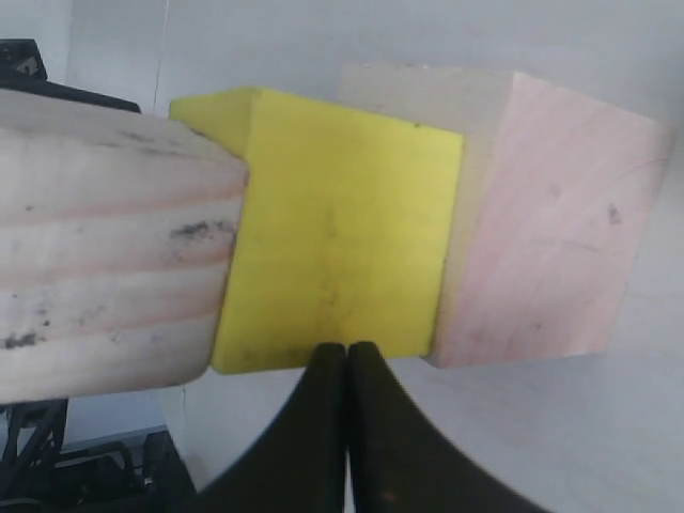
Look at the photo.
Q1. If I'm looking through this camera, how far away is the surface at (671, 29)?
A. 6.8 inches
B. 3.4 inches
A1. A. 6.8 inches

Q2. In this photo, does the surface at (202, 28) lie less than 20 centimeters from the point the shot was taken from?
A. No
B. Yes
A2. A. No

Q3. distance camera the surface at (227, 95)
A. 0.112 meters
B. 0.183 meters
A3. A. 0.112 meters

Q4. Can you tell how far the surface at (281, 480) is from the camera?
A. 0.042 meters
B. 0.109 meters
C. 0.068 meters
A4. C. 0.068 meters

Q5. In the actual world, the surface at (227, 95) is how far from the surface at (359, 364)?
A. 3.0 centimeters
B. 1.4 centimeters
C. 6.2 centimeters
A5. C. 6.2 centimeters

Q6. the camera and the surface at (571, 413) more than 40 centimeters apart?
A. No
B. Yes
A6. A. No

